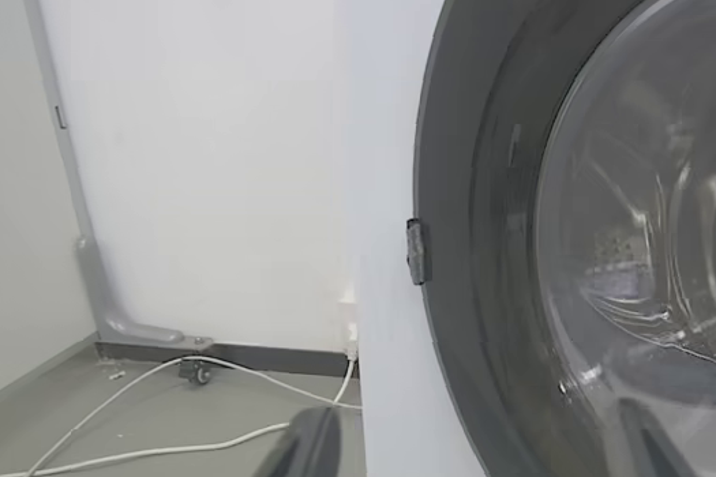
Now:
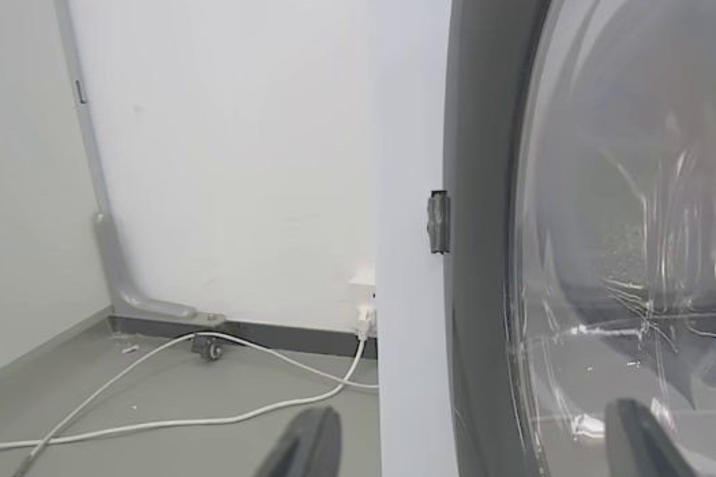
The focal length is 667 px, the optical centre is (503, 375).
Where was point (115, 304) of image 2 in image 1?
[100, 330]
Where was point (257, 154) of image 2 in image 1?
[239, 175]
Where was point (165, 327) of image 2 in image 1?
[152, 352]
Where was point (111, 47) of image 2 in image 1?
[89, 71]
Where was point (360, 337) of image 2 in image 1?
[349, 357]
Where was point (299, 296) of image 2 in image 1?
[287, 317]
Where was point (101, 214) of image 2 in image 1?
[84, 239]
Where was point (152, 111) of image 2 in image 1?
[132, 134]
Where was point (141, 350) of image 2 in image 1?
[128, 376]
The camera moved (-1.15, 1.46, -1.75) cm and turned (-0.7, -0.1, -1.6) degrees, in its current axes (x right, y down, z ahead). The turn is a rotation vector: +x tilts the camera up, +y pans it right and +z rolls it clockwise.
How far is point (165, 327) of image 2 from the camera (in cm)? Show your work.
Match in image 1: (152, 352)
Lens distortion: small
Corrected for the turn = (152, 352) rotated by (0.7, 0.1, 1.6) degrees = (154, 334)
Shift in x = 154 - 165 = -11 px
Pixels from centre = 154 - 503 = -349 px
Depth = (focal length × move right - pixels from centre × move ahead) / shift = (667 × (-1.15) - (-349) × (-1.75)) / (-11) = (-767.05 - 610.75) / (-11) = -1377.8 / (-11) = 125.3 cm
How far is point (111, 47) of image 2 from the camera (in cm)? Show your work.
Match in image 1: (89, 71)
Lens distortion: too large to triangulate
Estimated depth ≈ 104.9 cm
